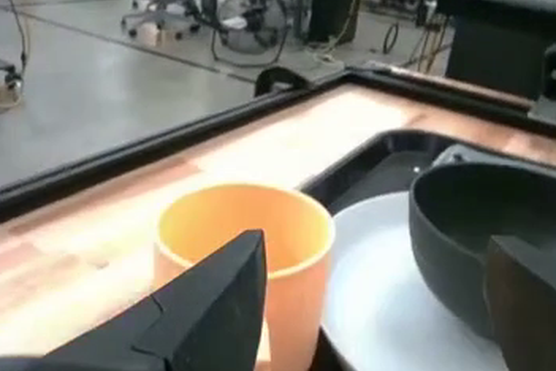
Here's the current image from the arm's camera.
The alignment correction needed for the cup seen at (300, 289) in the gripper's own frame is 23 mm to the left and 73 mm down.
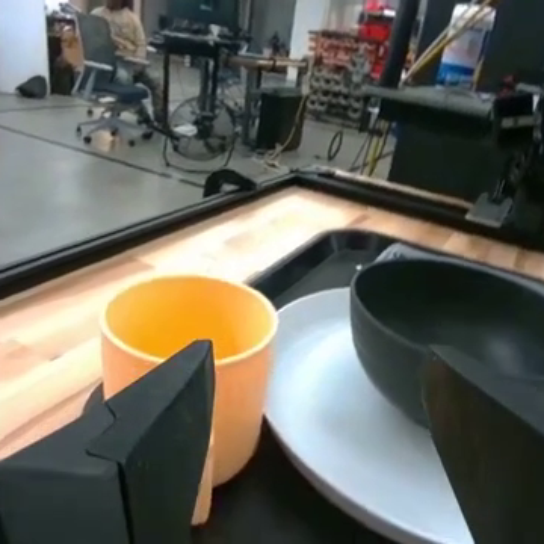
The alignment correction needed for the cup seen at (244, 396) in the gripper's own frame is 25 mm to the left and 74 mm down.
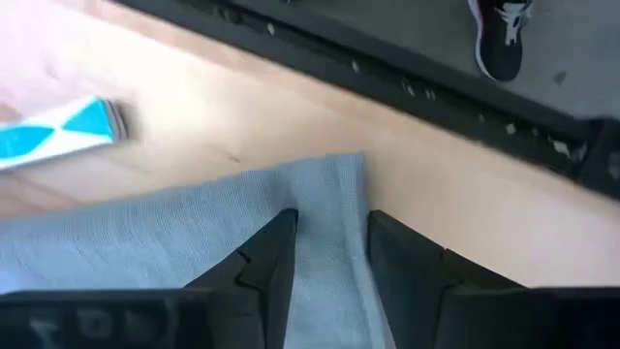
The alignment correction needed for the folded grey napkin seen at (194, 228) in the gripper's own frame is 51 mm to the left and 1 mm down.
